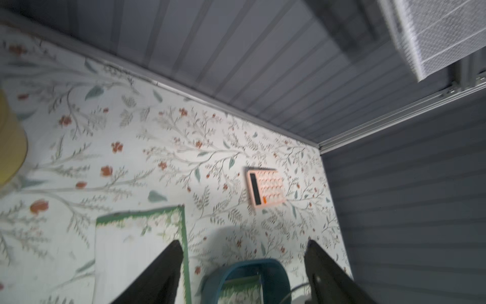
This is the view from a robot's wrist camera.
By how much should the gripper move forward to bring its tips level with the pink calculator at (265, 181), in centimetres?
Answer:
The pink calculator at (265, 181): 30.7 cm.
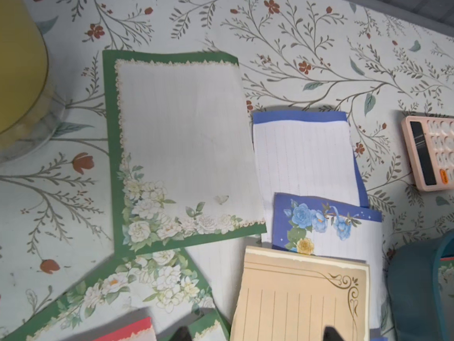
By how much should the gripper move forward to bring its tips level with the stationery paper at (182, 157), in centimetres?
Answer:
The stationery paper at (182, 157): 15.9 cm.
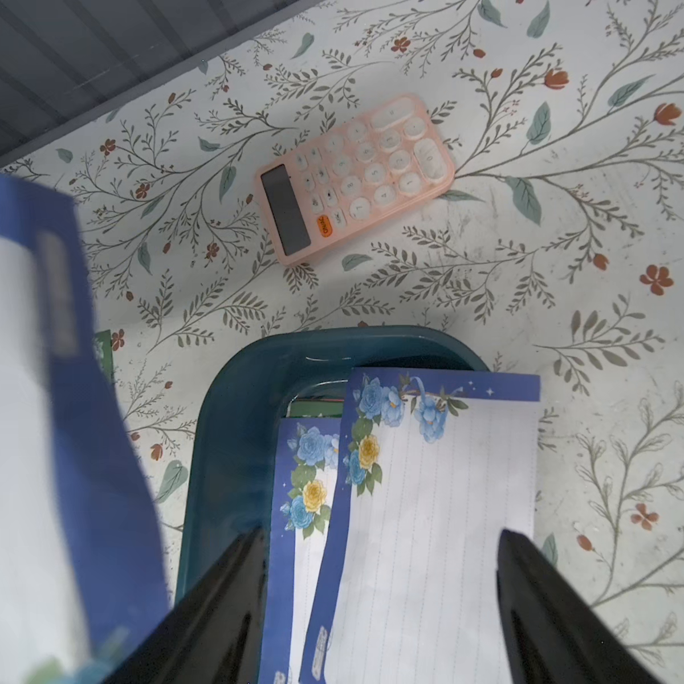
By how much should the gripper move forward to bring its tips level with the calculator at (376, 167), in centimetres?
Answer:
The calculator at (376, 167): 24.0 cm.
